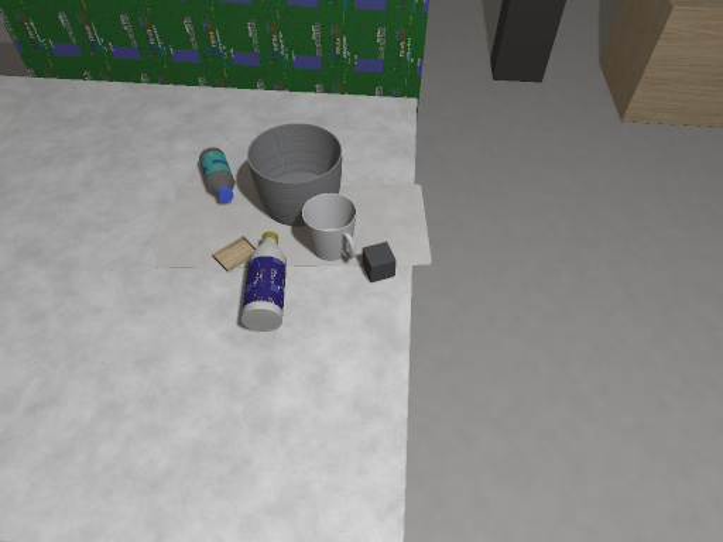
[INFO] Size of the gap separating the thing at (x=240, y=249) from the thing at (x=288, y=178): 2.7 inches
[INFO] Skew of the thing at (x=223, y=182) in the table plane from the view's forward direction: 23 degrees
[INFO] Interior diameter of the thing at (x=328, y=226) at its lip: 3.7 inches
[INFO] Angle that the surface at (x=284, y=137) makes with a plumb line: 2 degrees
